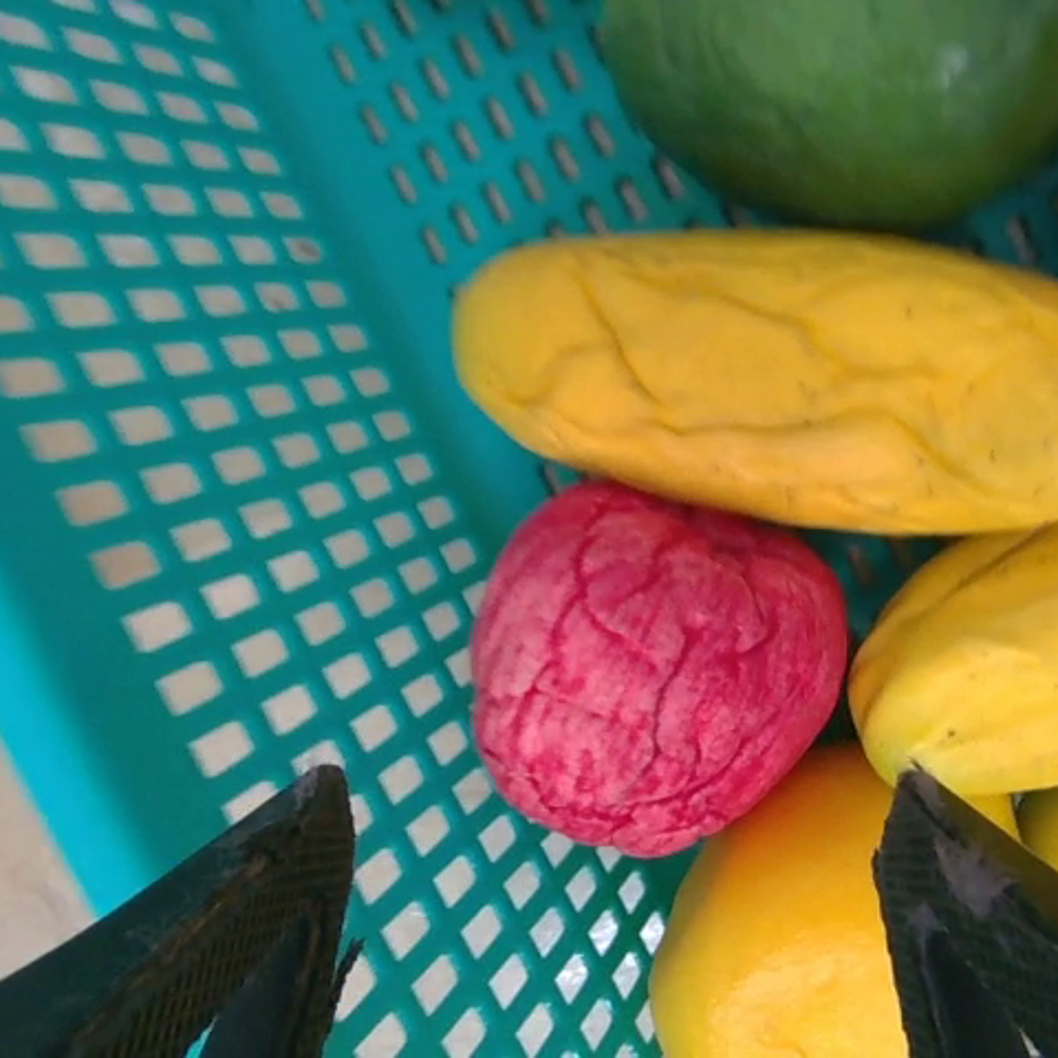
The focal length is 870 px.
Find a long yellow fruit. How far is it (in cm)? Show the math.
Location: (862, 384)
Opposite edges: (795, 524), (815, 231)
Span in pixels = sqrt((815 - 795)^2 + (524 - 231)^2) = 294 px
Real span ≈ 4.7 cm
Distance from the camera = focal length * real span / span in pixels = 870 * 4.7 / 294 = 13.9 cm
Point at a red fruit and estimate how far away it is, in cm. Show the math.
Location: (660, 640)
Opposite edges: (474, 630), (823, 723)
Span in pixels = sqrt((823 - 474)^2 + (723 - 630)^2) = 361 px
Real span ≈ 6.2 cm
Distance from the camera = focal length * real span / span in pixels = 870 * 6.2 / 361 = 14.9 cm
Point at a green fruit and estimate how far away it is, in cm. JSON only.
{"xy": [827, 111], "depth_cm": 12.5}
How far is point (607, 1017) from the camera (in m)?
0.172
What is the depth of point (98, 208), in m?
0.151
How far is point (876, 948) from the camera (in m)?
0.141
